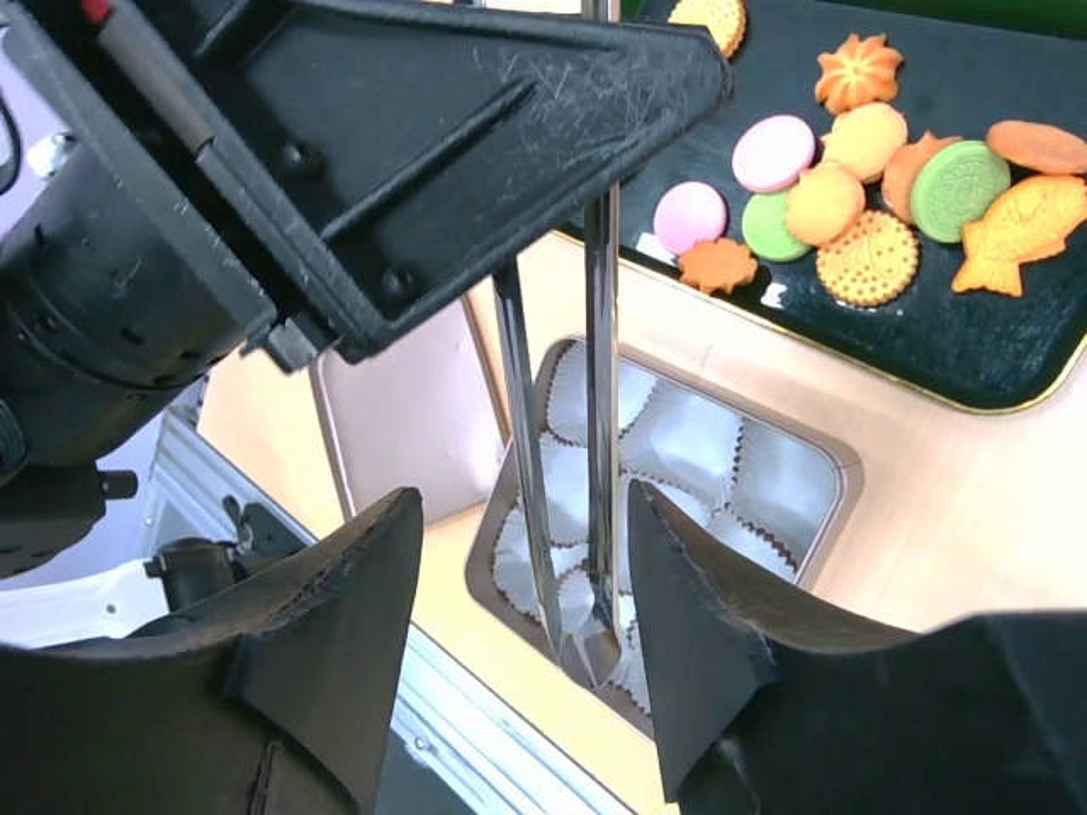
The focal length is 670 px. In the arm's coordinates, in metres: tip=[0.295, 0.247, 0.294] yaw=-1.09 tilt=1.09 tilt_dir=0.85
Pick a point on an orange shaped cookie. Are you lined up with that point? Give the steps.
Orange shaped cookie: pixel (1028, 221)
Going straight down, the gripper lands at: (813, 484)
Offset right in the image ~ 0.103 m
Offset up in the image ~ 0.115 m
Image right, in the arm's axes = (cos(yaw), sin(yaw)) = (cos(-1.09), sin(-1.09)) = (0.462, -0.887)
Image up, in the arm's axes = (-sin(yaw), cos(yaw)) = (0.887, 0.462)
Move = offset right * image right + offset up * image up = 0.103 * (0.462, -0.887) + 0.115 * (0.887, 0.462) = (0.150, -0.038) m
New position = tip + move = (0.295, 0.247) + (0.150, -0.038) = (0.445, 0.209) m
Length of the move = sqrt(0.150**2 + (-0.038)**2) = 0.155 m
Lined up (within 0.02 m)? 0.155 >= 0.02, so no
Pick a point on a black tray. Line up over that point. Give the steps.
Black tray: pixel (979, 348)
Going straight down, the gripper lands at: (813, 484)
Offset right in the image ~ 0.081 m
Offset up in the image ~ 0.065 m
Image right, in the arm's axes = (cos(yaw), sin(yaw)) = (cos(-1.09), sin(-1.09)) = (0.462, -0.887)
Image up, in the arm's axes = (-sin(yaw), cos(yaw)) = (0.887, 0.462)
Move = offset right * image right + offset up * image up = 0.081 * (0.462, -0.887) + 0.065 * (0.887, 0.462) = (0.095, -0.042) m
New position = tip + move = (0.295, 0.247) + (0.095, -0.042) = (0.390, 0.205) m
Length of the move = sqrt(0.095**2 + (-0.042)**2) = 0.104 m
Lined up to begin with (within 0.02 m)? 0.104 >= 0.02, so no
